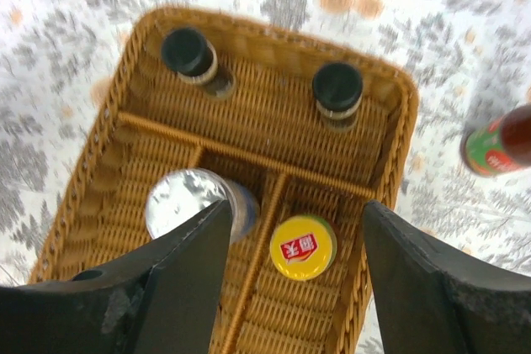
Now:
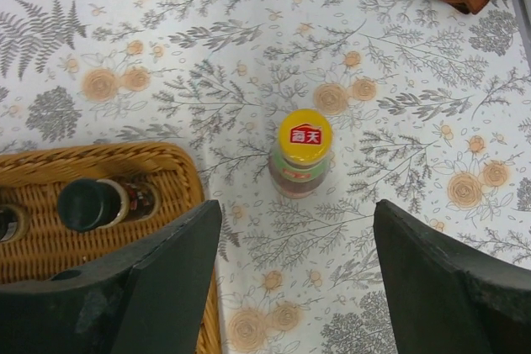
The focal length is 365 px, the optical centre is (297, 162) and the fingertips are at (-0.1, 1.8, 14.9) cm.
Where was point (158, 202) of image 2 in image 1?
[356, 121]
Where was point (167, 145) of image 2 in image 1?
[403, 76]
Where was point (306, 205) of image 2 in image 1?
[482, 185]
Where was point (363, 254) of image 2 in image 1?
[524, 255]
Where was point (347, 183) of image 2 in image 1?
[529, 183]
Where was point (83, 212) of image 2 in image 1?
[338, 90]
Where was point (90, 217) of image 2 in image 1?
[342, 96]
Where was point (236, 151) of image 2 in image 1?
[436, 109]
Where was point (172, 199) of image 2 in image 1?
[366, 125]
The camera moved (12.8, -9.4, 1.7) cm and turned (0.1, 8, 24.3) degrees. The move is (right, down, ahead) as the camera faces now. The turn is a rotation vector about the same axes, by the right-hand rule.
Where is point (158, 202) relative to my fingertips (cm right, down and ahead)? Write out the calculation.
In image 1: (356, 121)
Lens distortion: small
Without the rotation = (356, 121) rotated by (-0.1, -8, -24.3) degrees = (284, 112)
Parallax in x = 284 - 158 = 126 px
Pixels from centre = 284 - 297 = -13 px
Depth = (focal length · move right - pixels from centre · move ahead) / parallax = (365 · 12.8 - (-13) · 1.7) / 126 = (4672 - (-22.1)) / 126 = 4694.1 / 126 = 37.3 cm
Right of the camera = (x - centre x) · depth / focal length = (158 - 297) · 37.3 / 365 = -14.2 cm
Down from the camera = (y - centre y) · depth / focal length = (202 - 162) · 37.3 / 365 = 4.1 cm
From the fingertips = (right, down, depth) - fingertips = (-14.2, 4.1, 37.3) - (-0.1, 1.8, 14.9) = (-14.1, 2.3, 22.4) cm
Between the fingers? no
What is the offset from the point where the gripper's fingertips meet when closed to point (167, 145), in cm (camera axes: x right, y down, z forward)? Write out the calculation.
In image 1: (403, 76)
Lens distortion: small
Without the rotation = (403, 76) rotated by (-0.1, -8, -24.3) degrees = (308, 54)
Parallax in x = 308 - 167 = 141 px
Pixels from centre = 308 - 297 = 11 px
Depth = (focal length · move right - pixels from centre · move ahead) / parallax = (365 · 12.8 - 11 · 1.7) / 141 = (4672 - 18.7) / 141 = 4653.3 / 141 = 33.0 cm
Right of the camera = (x - centre x) · depth / focal length = (167 - 297) · 33.0 / 365 = -11.8 cm
Down from the camera = (y - centre y) · depth / focal length = (145 - 162) · 33.0 / 365 = -1.5 cm
From the fingertips = (right, down, depth) - fingertips = (-11.8, -1.5, 33.0) - (-0.1, 1.8, 14.9) = (-11.7, -3.3, 18.1) cm
Between the fingers? no
